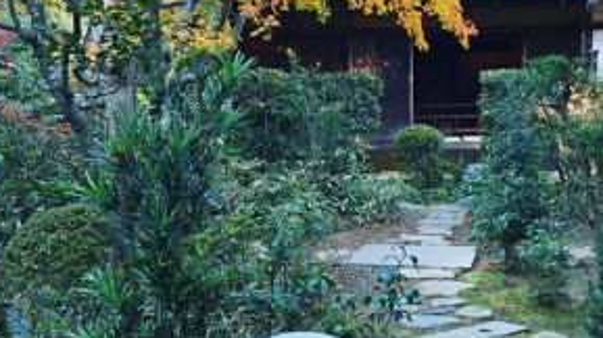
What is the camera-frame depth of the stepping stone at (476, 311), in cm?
635.5
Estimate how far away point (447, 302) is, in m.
6.635
